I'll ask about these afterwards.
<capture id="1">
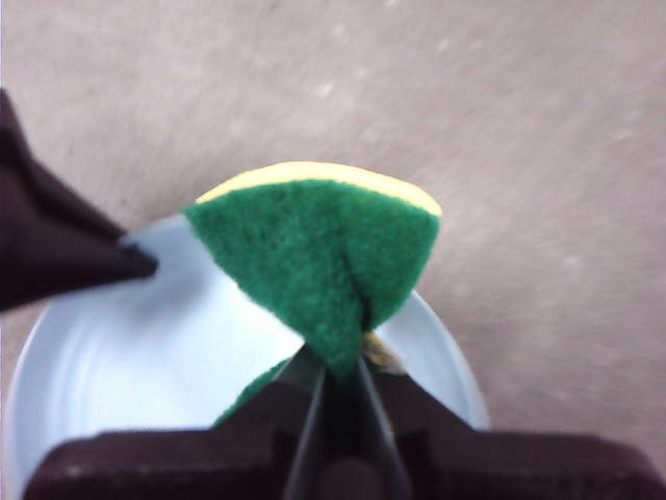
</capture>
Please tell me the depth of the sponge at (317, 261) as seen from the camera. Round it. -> 11cm
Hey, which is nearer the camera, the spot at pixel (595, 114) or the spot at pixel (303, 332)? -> the spot at pixel (303, 332)
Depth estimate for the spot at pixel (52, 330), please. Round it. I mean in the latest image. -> 28cm
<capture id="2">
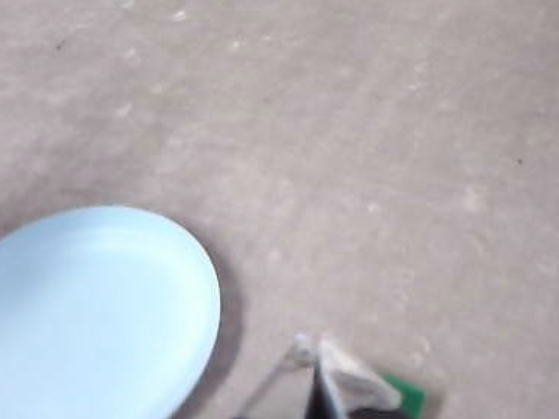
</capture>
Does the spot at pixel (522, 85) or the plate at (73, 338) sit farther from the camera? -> the spot at pixel (522, 85)
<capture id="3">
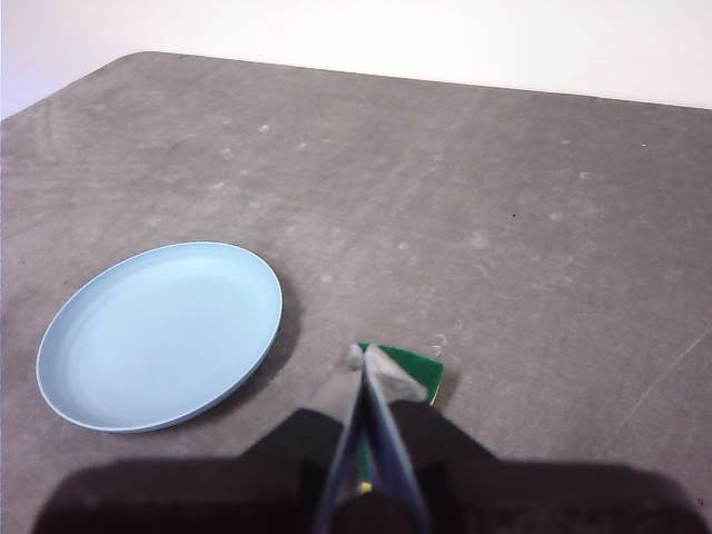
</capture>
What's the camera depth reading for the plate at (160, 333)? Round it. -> 43cm
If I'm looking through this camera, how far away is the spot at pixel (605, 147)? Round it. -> 59cm
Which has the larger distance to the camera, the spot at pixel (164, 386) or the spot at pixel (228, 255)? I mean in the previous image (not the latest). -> the spot at pixel (228, 255)
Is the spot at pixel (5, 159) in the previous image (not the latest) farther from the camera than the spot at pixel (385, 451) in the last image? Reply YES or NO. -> YES
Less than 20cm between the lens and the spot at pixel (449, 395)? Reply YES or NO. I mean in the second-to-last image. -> NO
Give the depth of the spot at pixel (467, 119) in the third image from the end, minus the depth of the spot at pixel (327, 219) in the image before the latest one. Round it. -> -11cm
